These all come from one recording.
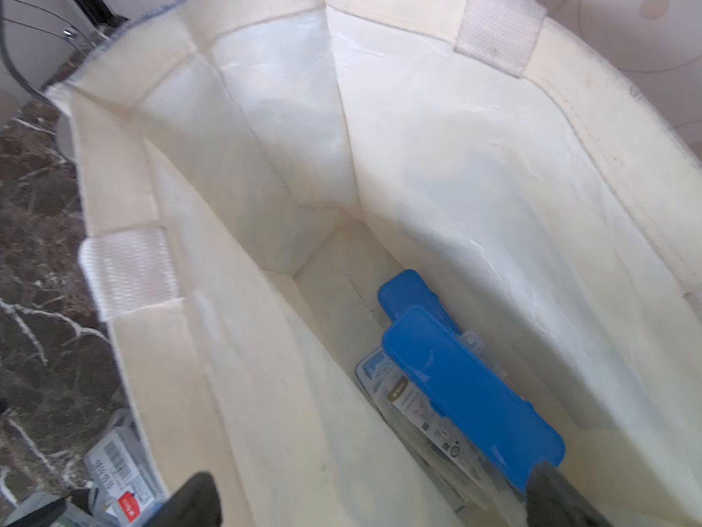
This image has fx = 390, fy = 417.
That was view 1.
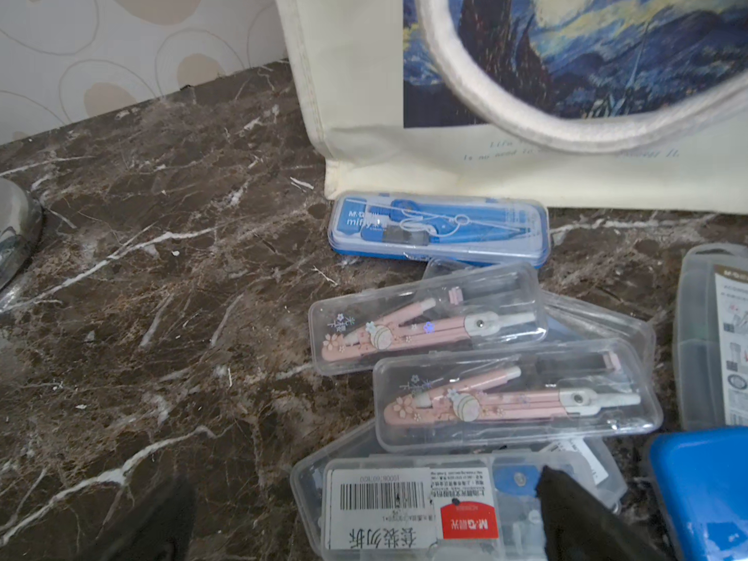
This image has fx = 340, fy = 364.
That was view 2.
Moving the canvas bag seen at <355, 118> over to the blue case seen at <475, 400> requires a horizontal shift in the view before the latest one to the right.
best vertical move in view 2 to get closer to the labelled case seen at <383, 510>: down
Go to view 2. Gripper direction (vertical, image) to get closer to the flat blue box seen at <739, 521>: down.
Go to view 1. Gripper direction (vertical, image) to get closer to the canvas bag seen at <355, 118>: up.
